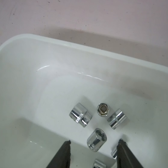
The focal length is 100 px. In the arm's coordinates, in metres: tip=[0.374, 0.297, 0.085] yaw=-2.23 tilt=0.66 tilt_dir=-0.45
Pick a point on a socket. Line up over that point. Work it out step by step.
Socket: pixel (96, 145)
Where the gripper would land: (99, 132)
Gap right in the image ~ -0.004 m
Gap up in the image ~ -0.017 m
Image right, in the arm's axes = (cos(yaw), sin(yaw)) = (cos(-2.23), sin(-2.23)) = (-0.612, -0.790)
Image up, in the arm's axes = (-sin(yaw), cos(yaw)) = (0.790, -0.612)
Move = gap right * image right + gap up * image up = -0.004 * (-0.612, -0.790) + (-0.017) * (0.790, -0.612) = (-0.011, 0.014) m
Goal = tip + move = (0.374, 0.297) + (-0.011, 0.014) = (0.363, 0.311) m
Length of the move = sqrt((-0.011)**2 + 0.014**2) = 0.018 m
Lined up before the move (within 0.02 m)? 0.018 < 0.02, so yes
